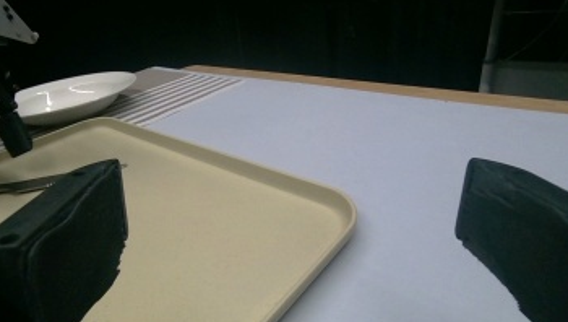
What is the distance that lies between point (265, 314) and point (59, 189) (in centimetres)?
13.9

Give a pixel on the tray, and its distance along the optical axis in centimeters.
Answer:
[338,215], 24.3 centimeters

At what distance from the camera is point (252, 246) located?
0.228m

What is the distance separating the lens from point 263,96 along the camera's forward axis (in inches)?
19.49

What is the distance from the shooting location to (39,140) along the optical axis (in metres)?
0.392

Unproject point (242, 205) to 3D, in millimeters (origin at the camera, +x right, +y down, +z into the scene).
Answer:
(-32, 34, 267)

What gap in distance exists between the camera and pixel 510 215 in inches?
3.03

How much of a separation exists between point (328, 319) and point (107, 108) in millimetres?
462

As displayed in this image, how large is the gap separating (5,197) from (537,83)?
1.660 meters

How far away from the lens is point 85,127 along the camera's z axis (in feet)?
1.405

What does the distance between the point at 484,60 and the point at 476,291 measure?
5.072ft

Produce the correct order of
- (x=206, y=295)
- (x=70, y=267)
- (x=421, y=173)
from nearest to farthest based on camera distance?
1. (x=70, y=267)
2. (x=206, y=295)
3. (x=421, y=173)

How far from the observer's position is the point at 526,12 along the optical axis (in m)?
1.374

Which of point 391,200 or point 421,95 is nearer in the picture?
point 391,200

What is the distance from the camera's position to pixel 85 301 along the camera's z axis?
0.071m

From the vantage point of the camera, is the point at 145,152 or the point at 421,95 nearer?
the point at 145,152

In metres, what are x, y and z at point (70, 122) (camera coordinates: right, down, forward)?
(-0.295, -0.052, 0.464)

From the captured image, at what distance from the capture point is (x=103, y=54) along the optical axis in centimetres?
87.2

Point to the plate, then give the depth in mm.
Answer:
[68, 95], 553 mm
